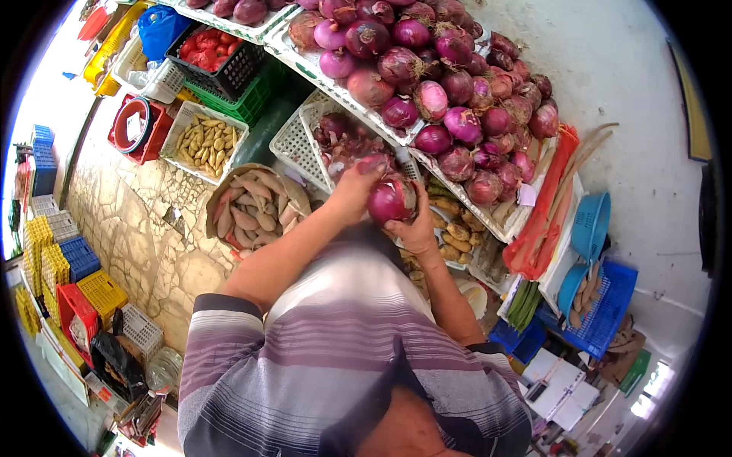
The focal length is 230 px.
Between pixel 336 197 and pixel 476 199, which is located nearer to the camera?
pixel 336 197

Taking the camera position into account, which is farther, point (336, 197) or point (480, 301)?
point (480, 301)

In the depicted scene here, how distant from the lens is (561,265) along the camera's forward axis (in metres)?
0.80

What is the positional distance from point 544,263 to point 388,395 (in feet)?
3.06

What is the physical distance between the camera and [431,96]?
451 mm

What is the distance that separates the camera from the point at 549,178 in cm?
65.7

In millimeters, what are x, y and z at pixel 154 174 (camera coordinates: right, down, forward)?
(-1307, -289, 1028)

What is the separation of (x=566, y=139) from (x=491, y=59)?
0.47 metres

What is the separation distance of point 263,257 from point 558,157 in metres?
1.03

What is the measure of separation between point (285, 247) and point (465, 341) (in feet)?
1.26

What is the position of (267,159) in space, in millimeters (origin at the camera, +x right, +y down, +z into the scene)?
(-489, -320, 1129)

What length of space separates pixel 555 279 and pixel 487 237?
49.7cm

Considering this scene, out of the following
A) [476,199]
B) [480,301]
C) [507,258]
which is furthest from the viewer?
[480,301]

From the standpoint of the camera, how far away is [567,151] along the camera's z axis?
631 millimetres

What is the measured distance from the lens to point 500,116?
445 millimetres

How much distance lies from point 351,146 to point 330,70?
0.42 m

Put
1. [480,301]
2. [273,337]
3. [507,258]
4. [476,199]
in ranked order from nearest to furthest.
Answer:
[273,337], [476,199], [507,258], [480,301]

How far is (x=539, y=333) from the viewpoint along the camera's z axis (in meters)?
1.55

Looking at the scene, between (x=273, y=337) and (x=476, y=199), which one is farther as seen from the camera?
(x=476, y=199)

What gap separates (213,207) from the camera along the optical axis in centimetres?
86.6

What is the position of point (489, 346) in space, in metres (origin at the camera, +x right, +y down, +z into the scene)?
(0.231, 0.228, 0.328)

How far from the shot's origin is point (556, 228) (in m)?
0.71

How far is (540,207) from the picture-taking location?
26.29 inches
